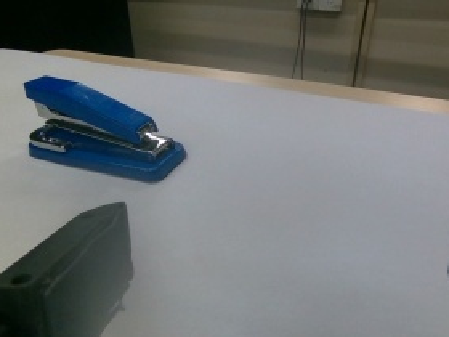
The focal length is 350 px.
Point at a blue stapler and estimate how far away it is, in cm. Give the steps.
Pixel: (95, 137)
Endpoints: (94, 169), (109, 99)
Apparent span = sqrt((109 - 94)**2 + (169 - 99)**2) = 72 px
Actual span ~ 5.7 cm
Distance = focal length * actual span / apparent span = 350 * 5.7 / 72 = 27.7 cm
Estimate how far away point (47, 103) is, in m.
0.28
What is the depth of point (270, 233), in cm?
22.2
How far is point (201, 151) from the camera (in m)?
0.30
